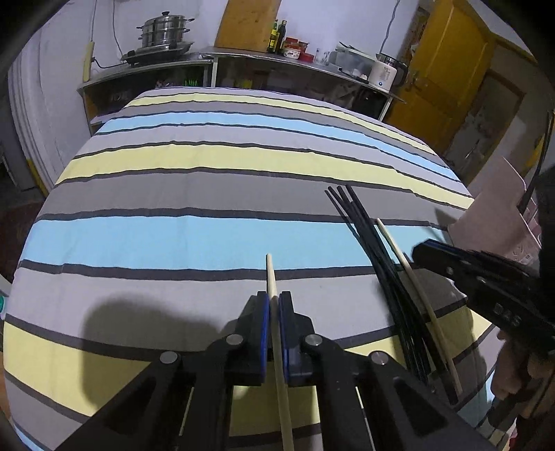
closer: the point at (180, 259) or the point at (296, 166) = point at (180, 259)
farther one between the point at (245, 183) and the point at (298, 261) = point at (245, 183)
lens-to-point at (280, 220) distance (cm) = 16.7
